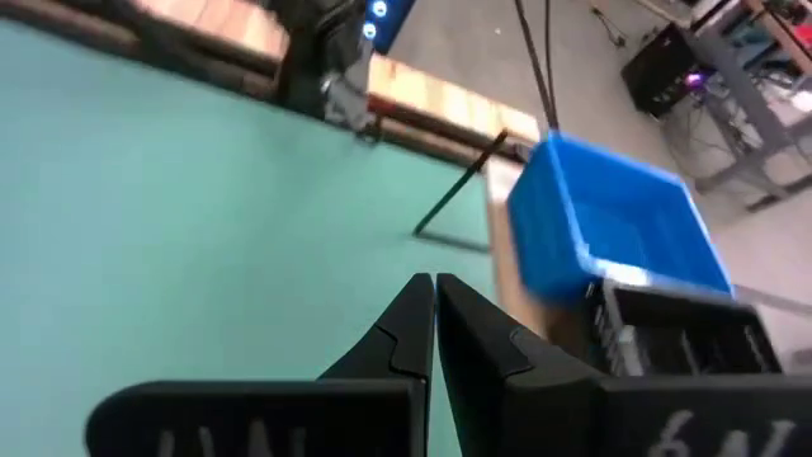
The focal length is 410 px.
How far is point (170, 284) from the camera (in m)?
0.35
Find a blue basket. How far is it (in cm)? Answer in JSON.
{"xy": [604, 216], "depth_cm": 37.4}
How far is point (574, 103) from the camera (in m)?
2.77
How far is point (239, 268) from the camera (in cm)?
38.3
